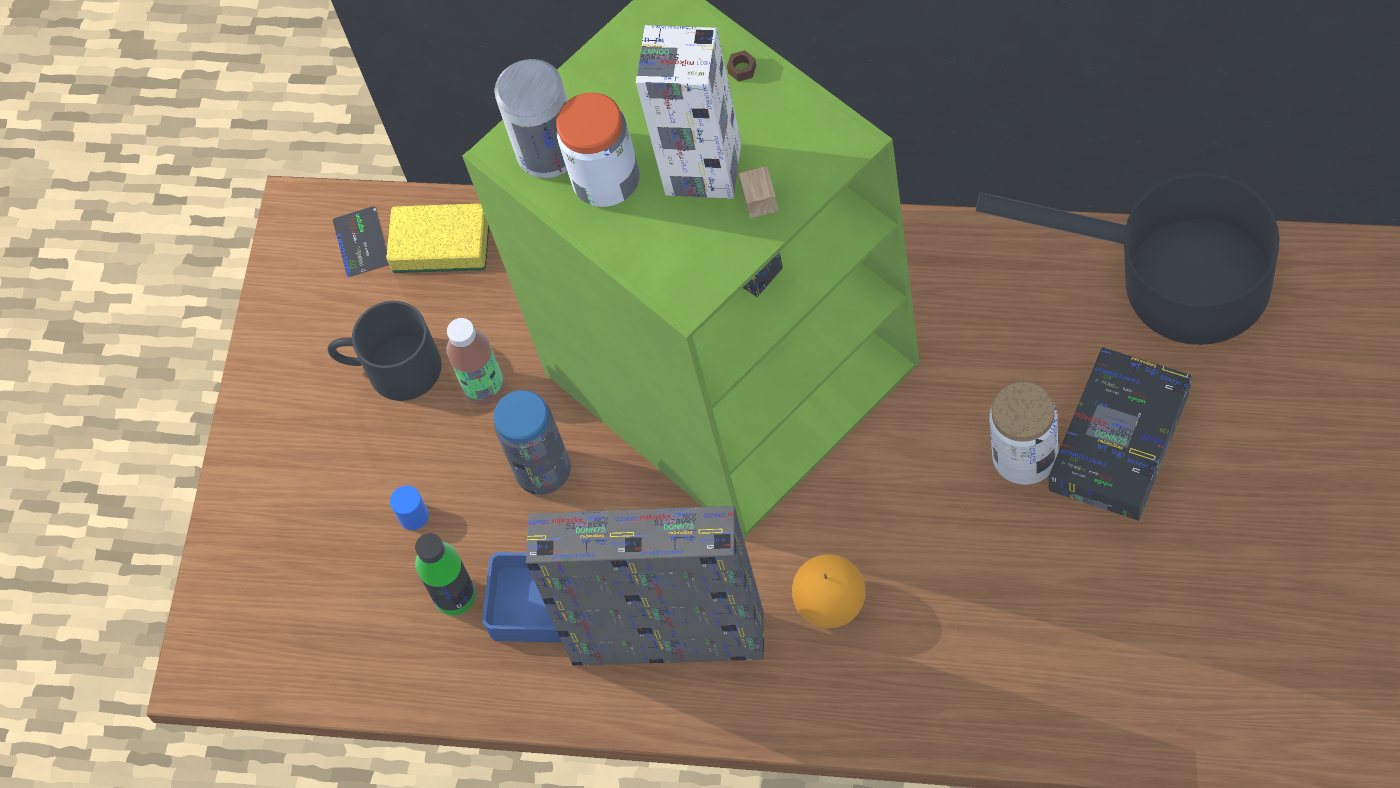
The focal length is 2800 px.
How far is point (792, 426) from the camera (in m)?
3.162
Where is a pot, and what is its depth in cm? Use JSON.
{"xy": [1182, 253], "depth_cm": 320.3}
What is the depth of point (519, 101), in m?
2.691
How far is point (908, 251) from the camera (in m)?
3.254
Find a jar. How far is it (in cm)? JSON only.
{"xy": [597, 149], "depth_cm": 267.4}
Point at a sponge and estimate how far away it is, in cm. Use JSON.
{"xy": [437, 238], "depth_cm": 330.4}
